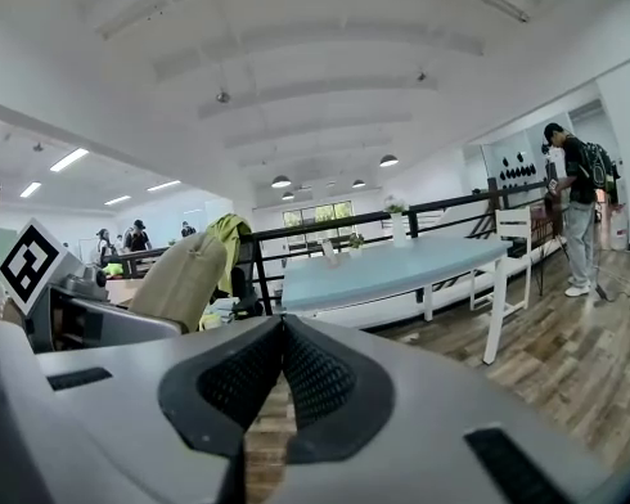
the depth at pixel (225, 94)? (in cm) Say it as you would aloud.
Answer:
one hundred eighty-nine centimetres
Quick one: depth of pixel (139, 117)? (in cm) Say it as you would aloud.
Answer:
one hundred fifty-seven centimetres
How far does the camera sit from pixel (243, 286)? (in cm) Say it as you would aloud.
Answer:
one hundred thirty-nine centimetres
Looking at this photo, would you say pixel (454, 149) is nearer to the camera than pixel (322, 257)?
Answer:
no
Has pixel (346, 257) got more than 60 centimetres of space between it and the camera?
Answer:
yes
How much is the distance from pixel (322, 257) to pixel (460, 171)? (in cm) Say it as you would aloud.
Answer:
four hundred eighty-four centimetres
